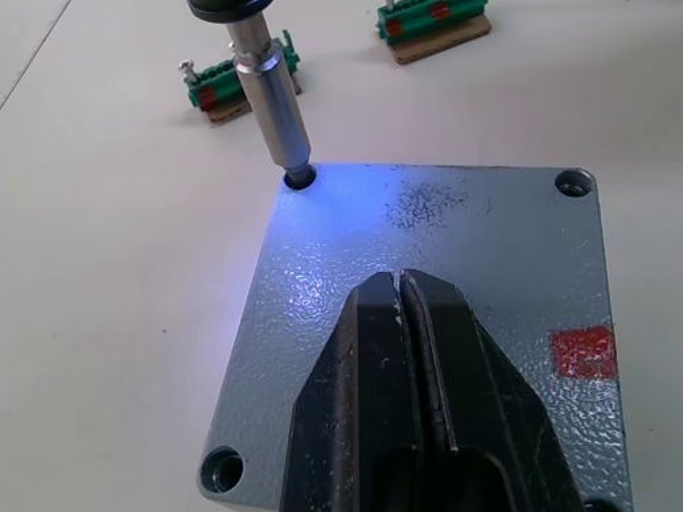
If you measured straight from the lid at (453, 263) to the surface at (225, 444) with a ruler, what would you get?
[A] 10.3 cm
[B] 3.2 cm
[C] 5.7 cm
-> [C] 5.7 cm
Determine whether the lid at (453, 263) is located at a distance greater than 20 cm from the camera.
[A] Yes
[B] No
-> [B] No
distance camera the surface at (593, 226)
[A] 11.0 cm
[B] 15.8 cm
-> [A] 11.0 cm
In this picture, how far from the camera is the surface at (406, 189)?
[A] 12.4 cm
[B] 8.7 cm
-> [A] 12.4 cm
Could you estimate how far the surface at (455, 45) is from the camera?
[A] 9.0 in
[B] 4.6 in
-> [A] 9.0 in
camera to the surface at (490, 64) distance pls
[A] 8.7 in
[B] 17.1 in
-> [A] 8.7 in
